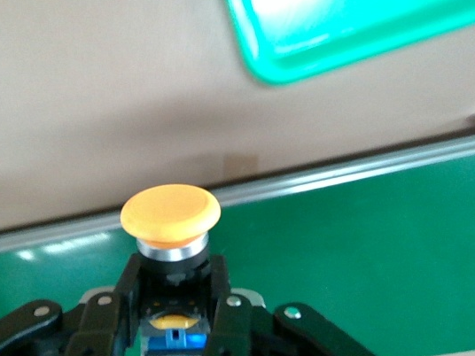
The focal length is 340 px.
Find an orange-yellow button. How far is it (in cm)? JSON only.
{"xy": [167, 216], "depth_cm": 13.5}
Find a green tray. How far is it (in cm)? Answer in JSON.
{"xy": [319, 3], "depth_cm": 25.6}
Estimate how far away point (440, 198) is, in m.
0.22
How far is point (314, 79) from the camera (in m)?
0.27
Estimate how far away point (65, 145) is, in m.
0.29
